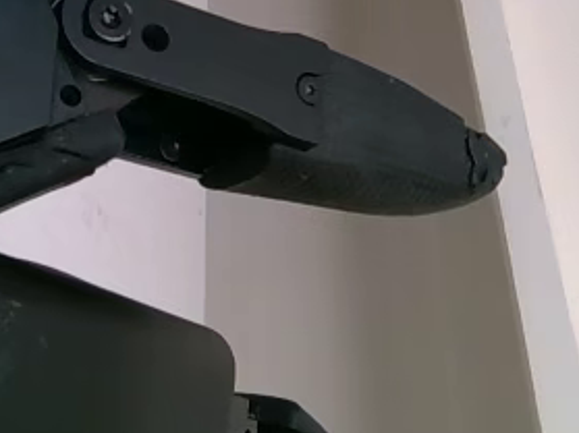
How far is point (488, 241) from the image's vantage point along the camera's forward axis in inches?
30.88

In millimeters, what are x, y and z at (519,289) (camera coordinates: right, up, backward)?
(180, -56, -694)

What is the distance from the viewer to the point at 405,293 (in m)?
0.782

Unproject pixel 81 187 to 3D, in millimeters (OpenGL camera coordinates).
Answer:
(-137, 19, -527)

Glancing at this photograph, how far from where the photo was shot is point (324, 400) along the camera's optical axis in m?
0.757

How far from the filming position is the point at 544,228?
28.08 inches

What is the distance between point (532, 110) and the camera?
2.849 feet

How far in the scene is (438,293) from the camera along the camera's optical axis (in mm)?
778

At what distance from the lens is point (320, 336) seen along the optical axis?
0.777m

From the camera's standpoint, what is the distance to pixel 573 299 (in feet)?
2.633

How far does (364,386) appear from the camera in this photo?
760 mm
